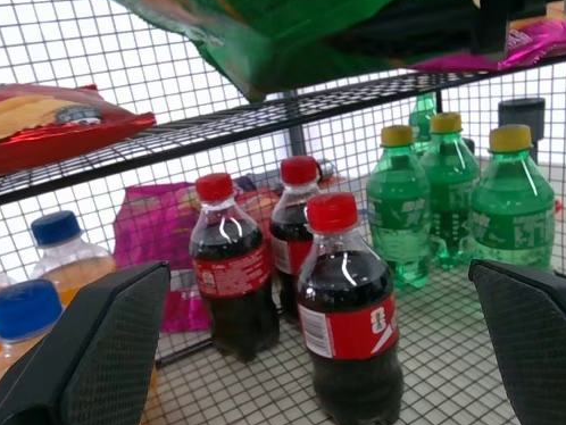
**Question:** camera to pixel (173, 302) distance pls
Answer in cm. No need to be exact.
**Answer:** 43 centimetres

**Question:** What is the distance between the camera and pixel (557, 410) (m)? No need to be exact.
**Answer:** 0.07 metres

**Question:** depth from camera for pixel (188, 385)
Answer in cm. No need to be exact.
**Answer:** 35 centimetres

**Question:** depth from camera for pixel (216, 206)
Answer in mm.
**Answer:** 339 millimetres

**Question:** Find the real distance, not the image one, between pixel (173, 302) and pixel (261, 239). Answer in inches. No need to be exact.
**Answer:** 5 inches

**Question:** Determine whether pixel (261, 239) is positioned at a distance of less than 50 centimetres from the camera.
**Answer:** yes

